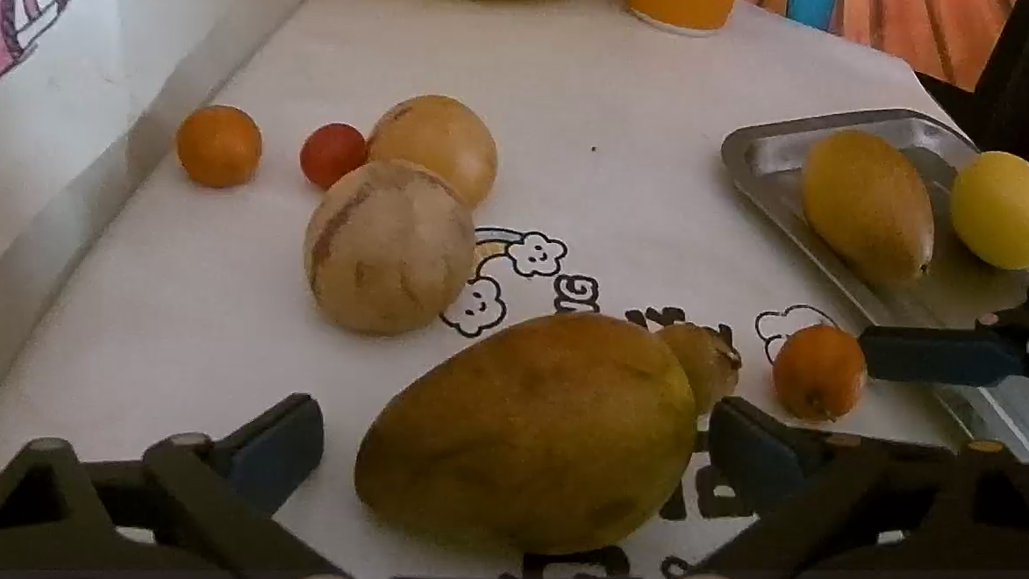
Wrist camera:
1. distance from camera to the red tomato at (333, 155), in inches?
8.8 inches, roughly.
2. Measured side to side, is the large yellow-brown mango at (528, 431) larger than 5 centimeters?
Yep.
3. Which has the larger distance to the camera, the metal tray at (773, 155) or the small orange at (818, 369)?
The metal tray is the more distant one.
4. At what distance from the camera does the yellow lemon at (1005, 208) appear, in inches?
Estimated at 9.5 inches.
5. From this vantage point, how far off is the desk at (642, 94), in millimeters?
343 millimeters or so.
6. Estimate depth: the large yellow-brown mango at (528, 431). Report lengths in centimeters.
Somewhere near 11.7 centimeters.
